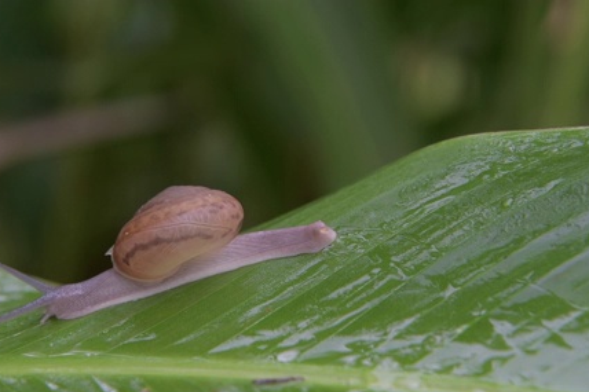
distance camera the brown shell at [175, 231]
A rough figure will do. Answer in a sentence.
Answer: The brown shell at [175, 231] appears at a camera distance of 16cm.
